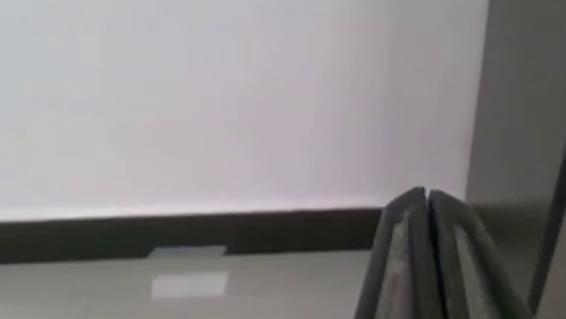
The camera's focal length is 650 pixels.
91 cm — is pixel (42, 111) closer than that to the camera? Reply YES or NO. YES
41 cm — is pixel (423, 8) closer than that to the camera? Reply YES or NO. NO
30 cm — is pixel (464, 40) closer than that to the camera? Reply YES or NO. NO
